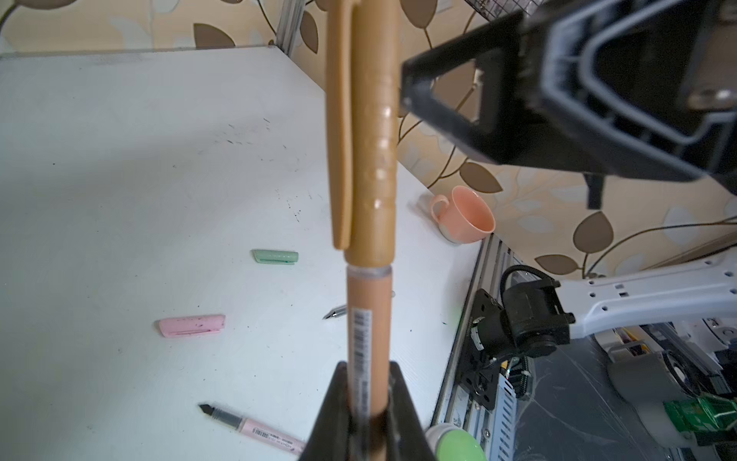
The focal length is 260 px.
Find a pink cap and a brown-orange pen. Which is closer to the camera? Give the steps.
Pink cap: at (175, 327), depth ≈ 25.8 cm
Brown-orange pen: at (362, 69), depth ≈ 5.2 cm
Comparison: 5.2 < 25.8
Closer to the camera: brown-orange pen
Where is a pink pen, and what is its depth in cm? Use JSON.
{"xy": [247, 426], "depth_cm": 24.8}
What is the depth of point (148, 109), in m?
0.387
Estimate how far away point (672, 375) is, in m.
0.504
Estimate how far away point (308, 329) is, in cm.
32.8
